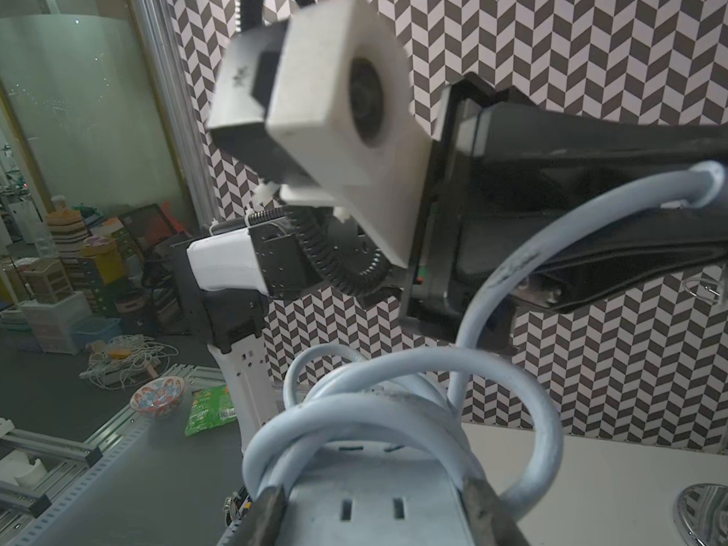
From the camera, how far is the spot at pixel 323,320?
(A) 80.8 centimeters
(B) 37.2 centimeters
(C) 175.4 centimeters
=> (A)
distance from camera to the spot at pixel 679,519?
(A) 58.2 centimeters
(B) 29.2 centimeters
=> (A)
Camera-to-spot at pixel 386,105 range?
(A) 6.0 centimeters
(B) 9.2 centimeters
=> (B)
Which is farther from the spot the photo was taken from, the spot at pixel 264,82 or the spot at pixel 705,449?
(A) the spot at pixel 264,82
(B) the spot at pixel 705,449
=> (B)
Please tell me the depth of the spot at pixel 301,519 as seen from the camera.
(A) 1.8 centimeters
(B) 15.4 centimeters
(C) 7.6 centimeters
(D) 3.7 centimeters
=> (C)
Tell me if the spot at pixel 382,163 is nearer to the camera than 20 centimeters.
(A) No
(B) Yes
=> (B)
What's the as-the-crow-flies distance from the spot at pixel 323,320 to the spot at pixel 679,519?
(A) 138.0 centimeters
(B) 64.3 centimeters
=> (B)
